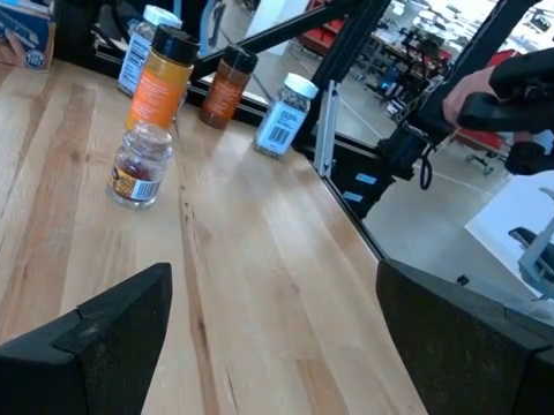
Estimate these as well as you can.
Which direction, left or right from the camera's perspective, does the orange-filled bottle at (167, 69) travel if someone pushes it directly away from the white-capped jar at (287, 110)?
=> left
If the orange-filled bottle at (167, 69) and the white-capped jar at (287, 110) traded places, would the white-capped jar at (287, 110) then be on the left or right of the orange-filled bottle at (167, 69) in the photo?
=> left
